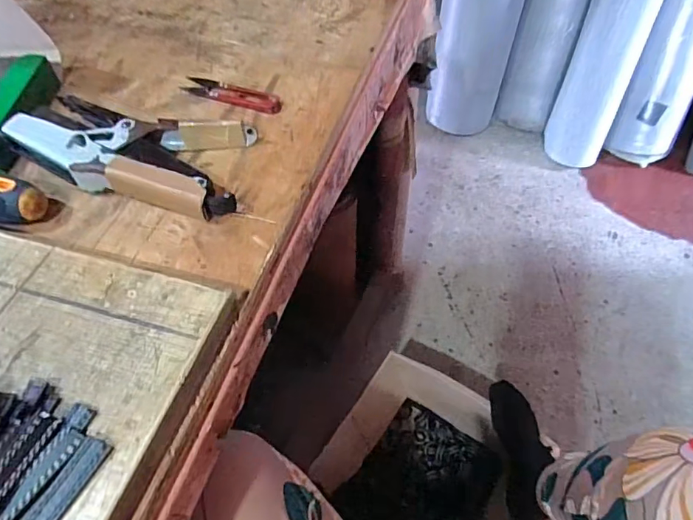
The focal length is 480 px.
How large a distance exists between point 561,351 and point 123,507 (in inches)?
43.09

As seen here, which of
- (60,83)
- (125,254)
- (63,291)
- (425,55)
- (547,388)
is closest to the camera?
(63,291)

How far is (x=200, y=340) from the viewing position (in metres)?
0.28

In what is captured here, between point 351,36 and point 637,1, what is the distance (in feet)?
3.54

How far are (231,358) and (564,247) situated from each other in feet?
3.99

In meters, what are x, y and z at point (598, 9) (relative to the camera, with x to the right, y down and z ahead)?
(0.660, -0.653, 1.244)

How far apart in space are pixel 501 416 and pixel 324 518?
16.97 inches

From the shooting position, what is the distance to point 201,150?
405 mm

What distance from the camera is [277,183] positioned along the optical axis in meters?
0.38

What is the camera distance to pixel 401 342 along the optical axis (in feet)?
3.75

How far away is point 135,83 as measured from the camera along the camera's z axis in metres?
0.47

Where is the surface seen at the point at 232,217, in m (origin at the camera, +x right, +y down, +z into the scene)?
(-0.085, -0.032, 0.363)

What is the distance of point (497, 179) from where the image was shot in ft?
4.84

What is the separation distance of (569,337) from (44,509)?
115.5cm

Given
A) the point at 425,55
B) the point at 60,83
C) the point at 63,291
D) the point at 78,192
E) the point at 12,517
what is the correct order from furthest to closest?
the point at 425,55
the point at 60,83
the point at 78,192
the point at 63,291
the point at 12,517

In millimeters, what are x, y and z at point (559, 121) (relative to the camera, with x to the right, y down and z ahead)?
(648, -420, 1447)

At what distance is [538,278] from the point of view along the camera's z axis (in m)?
1.26

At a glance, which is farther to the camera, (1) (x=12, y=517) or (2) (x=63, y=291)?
(2) (x=63, y=291)

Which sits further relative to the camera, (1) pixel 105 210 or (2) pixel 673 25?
(2) pixel 673 25

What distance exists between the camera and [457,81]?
4.847 ft

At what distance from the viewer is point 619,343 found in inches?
45.29

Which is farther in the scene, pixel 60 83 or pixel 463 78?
pixel 463 78

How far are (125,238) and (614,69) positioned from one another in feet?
4.54
